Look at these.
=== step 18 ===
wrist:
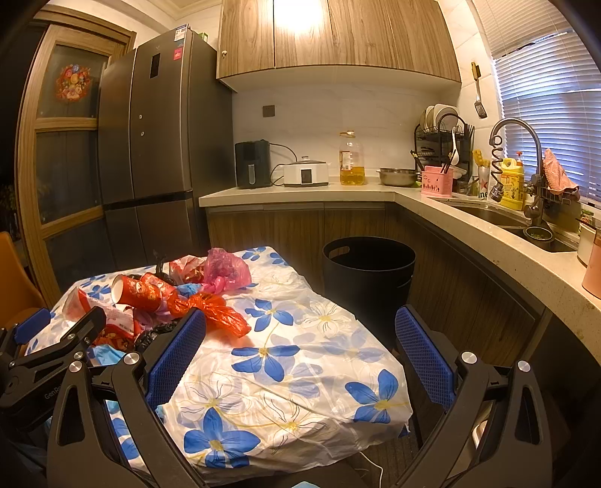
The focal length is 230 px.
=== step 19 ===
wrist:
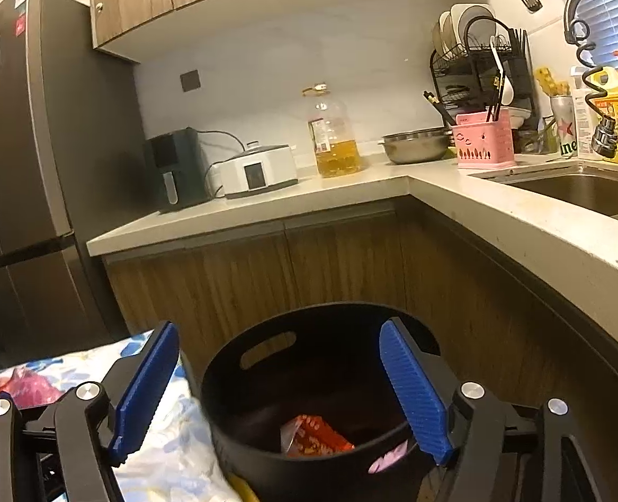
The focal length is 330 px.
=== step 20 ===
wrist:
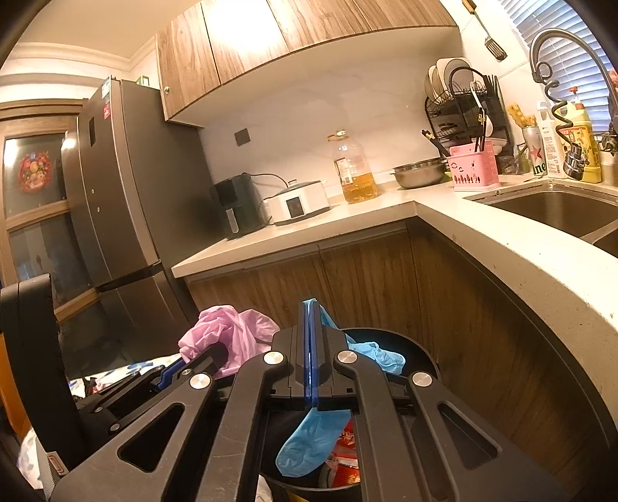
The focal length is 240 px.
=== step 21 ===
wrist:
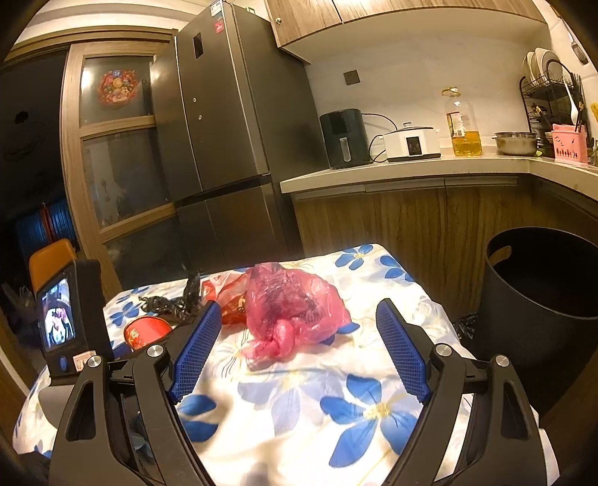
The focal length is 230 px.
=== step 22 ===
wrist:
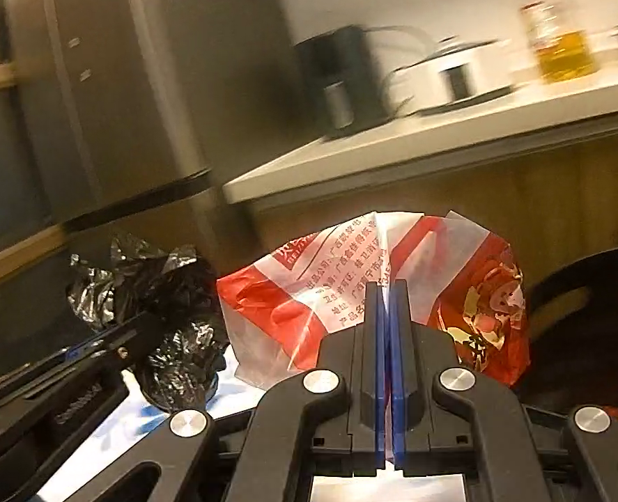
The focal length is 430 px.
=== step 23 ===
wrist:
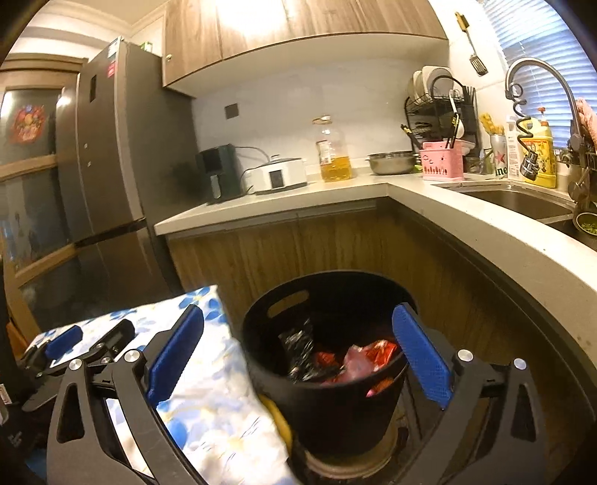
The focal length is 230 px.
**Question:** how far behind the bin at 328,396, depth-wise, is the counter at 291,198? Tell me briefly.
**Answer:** Estimated 631 mm.

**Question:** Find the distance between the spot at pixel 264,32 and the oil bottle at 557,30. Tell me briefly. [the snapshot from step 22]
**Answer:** I get 862 mm.

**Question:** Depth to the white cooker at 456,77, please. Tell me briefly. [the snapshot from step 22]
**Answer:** It's about 905 mm away.

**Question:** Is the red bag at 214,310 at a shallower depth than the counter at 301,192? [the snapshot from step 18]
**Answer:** yes

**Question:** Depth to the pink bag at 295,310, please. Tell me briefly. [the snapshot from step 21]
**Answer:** Its depth is about 233 mm.

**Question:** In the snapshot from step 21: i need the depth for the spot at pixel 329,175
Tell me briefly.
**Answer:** Looks like 833 mm.

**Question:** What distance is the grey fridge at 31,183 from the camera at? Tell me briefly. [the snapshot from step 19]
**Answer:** 706 mm from the camera.

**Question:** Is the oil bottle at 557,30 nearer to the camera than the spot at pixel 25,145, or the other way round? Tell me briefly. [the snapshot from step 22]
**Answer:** The oil bottle at 557,30, it seems.

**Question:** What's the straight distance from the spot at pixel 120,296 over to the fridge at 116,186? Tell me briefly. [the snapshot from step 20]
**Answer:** Best guess: 559 mm.

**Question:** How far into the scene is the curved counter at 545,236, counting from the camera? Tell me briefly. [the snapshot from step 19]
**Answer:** It's 236 mm away.

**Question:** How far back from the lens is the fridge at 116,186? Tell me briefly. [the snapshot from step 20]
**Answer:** Roughly 725 mm.

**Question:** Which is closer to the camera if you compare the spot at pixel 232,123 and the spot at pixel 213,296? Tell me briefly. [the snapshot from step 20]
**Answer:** Pretty sure it's the spot at pixel 213,296.

